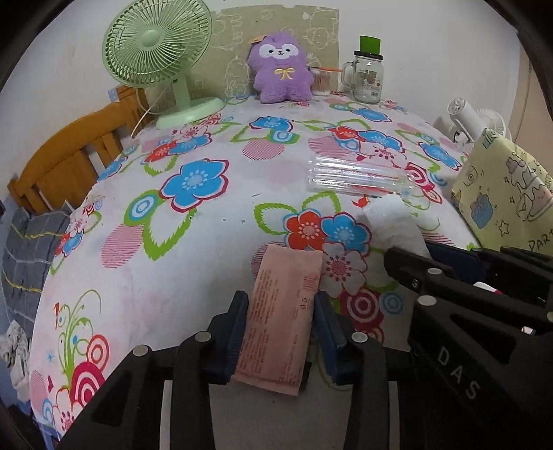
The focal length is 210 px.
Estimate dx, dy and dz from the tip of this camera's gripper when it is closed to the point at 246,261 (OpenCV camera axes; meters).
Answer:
(-0.023, -0.021, 0.019)

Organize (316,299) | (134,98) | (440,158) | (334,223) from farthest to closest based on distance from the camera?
1. (134,98)
2. (440,158)
3. (334,223)
4. (316,299)

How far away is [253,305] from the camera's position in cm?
11.9

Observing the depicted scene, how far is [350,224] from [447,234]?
0.100 m

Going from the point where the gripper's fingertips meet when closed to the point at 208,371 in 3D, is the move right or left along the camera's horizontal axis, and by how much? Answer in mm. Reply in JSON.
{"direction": "left", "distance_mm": 25}

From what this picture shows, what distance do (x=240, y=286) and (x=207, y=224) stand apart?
0.068 meters

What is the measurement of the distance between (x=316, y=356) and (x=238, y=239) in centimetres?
10.1

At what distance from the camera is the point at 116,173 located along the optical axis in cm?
26.5

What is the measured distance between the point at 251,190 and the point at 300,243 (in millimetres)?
79

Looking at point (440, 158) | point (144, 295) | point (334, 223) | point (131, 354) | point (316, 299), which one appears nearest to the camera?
point (131, 354)

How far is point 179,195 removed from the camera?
20.4cm

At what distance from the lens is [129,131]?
1.499 ft

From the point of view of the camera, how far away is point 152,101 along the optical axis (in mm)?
434

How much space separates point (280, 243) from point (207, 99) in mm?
478

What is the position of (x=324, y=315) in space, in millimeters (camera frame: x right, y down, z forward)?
(22, 35, 95)

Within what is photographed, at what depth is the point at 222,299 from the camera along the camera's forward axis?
0.432 ft

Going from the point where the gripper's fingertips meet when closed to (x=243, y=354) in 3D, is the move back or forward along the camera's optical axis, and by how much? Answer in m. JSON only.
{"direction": "back", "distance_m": 0.027}

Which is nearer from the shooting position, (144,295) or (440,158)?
(144,295)

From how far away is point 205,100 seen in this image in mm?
411

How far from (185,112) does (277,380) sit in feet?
1.613

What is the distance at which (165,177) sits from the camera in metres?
0.230

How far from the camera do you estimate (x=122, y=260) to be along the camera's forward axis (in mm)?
155

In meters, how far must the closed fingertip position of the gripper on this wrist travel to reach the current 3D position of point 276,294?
0.009

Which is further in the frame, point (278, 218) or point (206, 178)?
point (206, 178)

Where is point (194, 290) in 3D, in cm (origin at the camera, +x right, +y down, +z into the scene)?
(-5.8, 3.4, 13.7)

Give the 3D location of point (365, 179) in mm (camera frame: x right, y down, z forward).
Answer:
(80, -57, 180)

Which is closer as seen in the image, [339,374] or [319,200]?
[339,374]
